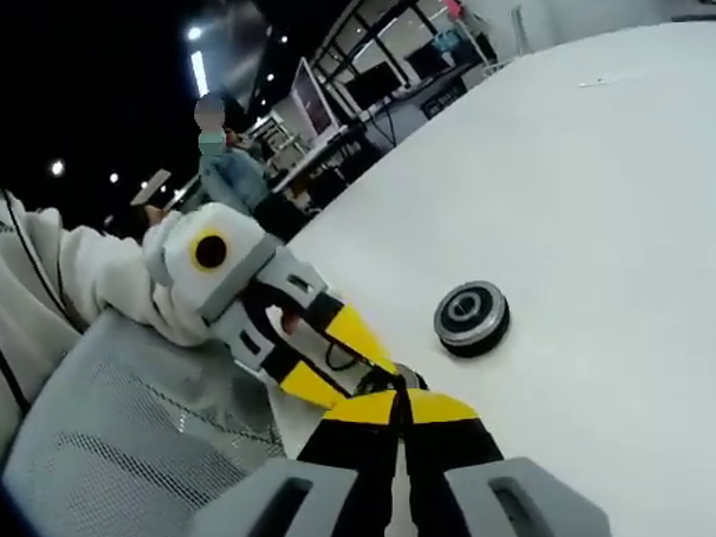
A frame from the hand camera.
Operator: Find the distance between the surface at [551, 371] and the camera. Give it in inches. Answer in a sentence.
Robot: From where the picture was taken, the surface at [551, 371] is about 4 in away.
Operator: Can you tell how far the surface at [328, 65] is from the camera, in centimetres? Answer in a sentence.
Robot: The surface at [328, 65] has a depth from the camera of 427 cm.
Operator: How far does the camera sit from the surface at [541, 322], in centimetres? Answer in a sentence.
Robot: The camera sees the surface at [541, 322] at a depth of 13 cm.
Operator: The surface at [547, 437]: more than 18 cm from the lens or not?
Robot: No.
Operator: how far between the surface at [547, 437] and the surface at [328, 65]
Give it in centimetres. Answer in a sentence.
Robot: The distance separating the surface at [547, 437] and the surface at [328, 65] is roughly 556 cm.
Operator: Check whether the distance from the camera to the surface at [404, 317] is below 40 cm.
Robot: Yes.
